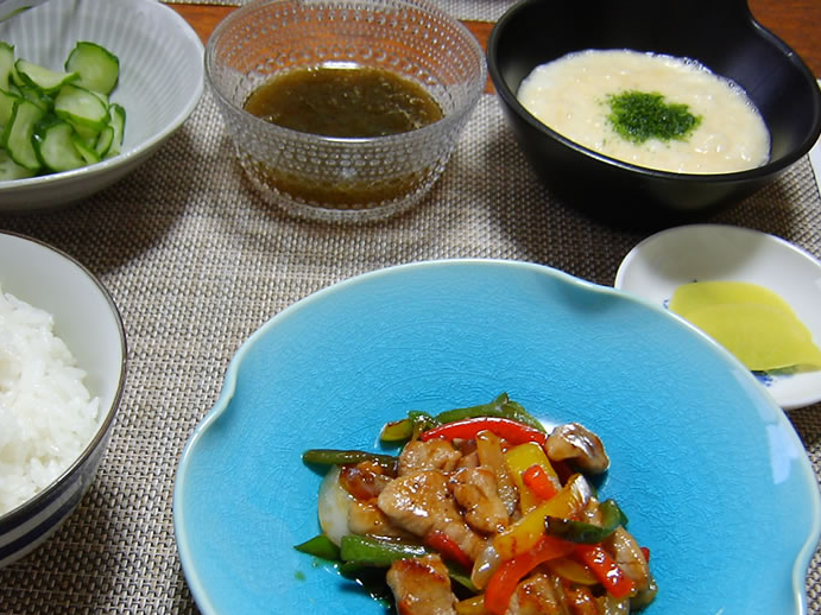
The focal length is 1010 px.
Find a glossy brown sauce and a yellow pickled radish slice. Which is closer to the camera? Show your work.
Glossy brown sauce: at (345, 101), depth: about 45.6 cm
Yellow pickled radish slice: at (749, 324), depth: about 39.6 cm
Compare the depths: 39.6 < 45.6
Closer: yellow pickled radish slice
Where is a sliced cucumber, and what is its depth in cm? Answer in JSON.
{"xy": [31, 113], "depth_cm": 41.2}
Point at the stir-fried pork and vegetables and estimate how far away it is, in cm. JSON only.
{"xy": [490, 549], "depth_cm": 30.9}
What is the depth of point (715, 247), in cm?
42.5
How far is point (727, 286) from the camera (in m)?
0.416
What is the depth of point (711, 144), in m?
0.447
